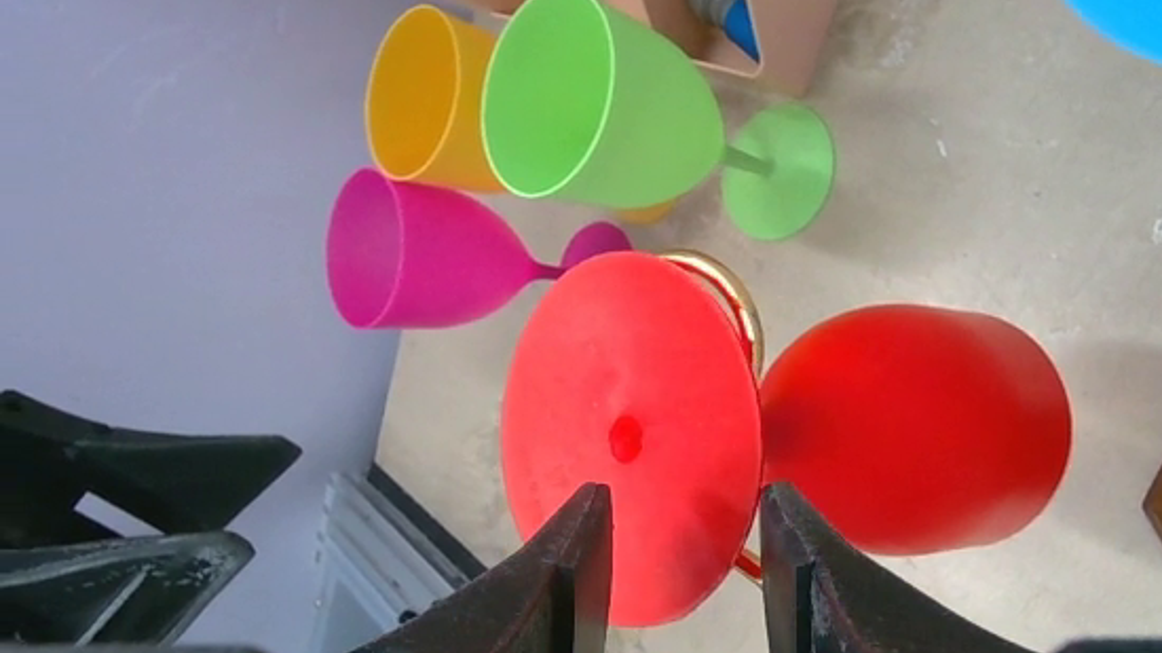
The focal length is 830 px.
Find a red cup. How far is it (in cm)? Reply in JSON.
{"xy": [917, 419], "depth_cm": 21.1}
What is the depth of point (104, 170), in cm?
55.4
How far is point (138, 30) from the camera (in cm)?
53.5
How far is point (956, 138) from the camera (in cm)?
39.2
